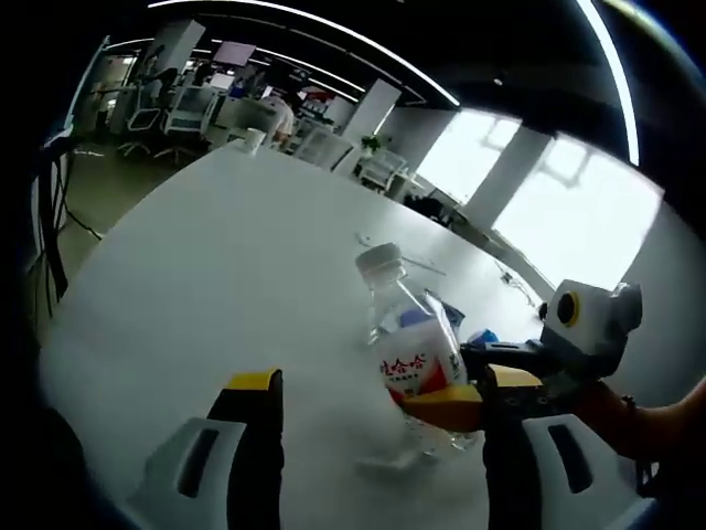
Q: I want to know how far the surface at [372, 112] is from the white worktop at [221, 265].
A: 574.0 centimeters or so.
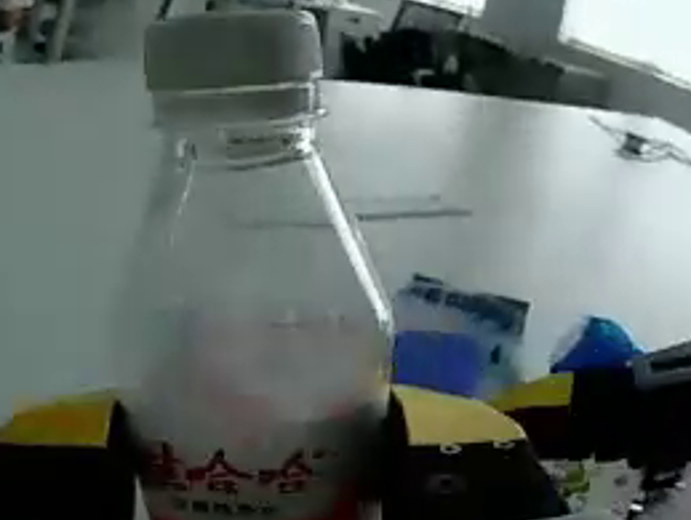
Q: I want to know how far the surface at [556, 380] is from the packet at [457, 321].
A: 23.3 centimeters or so.
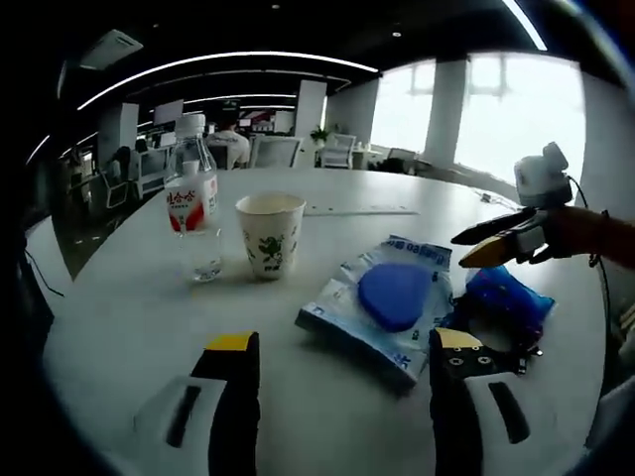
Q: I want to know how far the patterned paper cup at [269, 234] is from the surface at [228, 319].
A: 9.0 centimeters or so.
